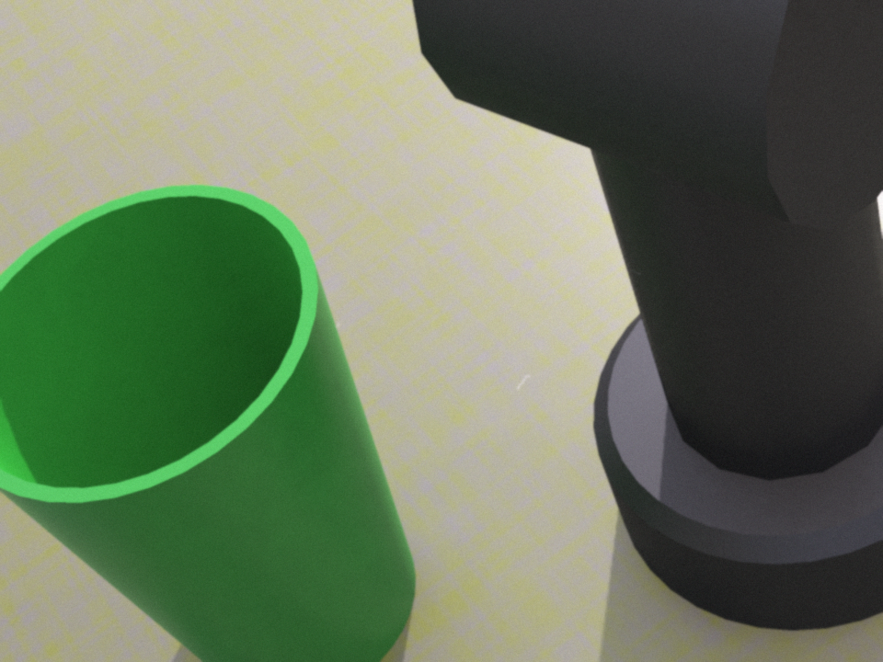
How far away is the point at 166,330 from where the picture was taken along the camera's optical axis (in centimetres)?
36.5

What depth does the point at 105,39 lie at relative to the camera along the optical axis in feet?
1.81

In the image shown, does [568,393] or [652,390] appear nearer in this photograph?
[652,390]

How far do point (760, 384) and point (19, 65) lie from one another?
32.7 cm

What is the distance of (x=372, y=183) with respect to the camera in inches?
18.74

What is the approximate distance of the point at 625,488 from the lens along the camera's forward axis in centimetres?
35.0

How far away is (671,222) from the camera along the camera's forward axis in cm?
28.5

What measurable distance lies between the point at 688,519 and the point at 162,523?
105mm

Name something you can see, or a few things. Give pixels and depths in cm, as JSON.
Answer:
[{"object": "cup", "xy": [162, 378], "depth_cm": 37.2}]

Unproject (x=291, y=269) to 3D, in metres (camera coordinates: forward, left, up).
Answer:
(0.335, 0.030, 0.012)

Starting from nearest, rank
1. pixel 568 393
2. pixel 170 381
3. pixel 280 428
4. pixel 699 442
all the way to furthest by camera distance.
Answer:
pixel 280 428
pixel 699 442
pixel 170 381
pixel 568 393

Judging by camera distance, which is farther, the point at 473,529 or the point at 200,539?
the point at 473,529

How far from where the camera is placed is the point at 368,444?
1.143ft

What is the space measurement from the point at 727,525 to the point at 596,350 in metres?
0.09

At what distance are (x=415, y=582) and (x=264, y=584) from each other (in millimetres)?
64

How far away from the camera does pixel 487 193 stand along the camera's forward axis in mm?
461

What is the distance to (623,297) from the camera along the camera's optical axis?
425mm

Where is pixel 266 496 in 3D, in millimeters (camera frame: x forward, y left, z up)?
(313, 32, -31)
